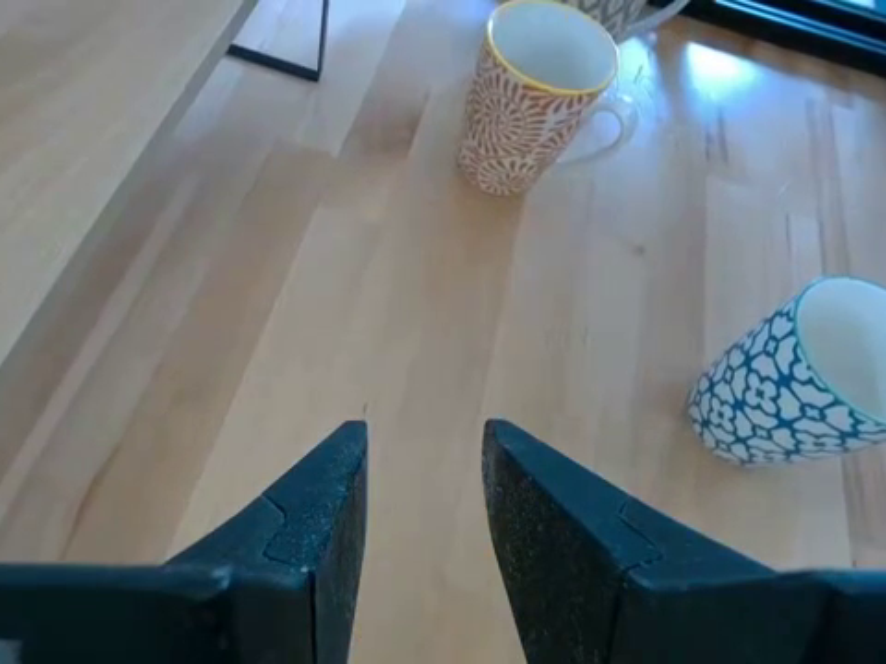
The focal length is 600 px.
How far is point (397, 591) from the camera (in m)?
0.312
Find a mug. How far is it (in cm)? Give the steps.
Position in the image: (827, 386)
Edges: (797, 296), (837, 452)
Apparent size = √((837 − 797)² + (452 − 296)²) = 161 px
Physical size ≈ 8.1 cm
Depth = focal length × physical size ÷ apparent size = 600 × 8.1 ÷ 161 = 30.2 cm
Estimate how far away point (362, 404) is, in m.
0.356
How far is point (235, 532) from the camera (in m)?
0.065
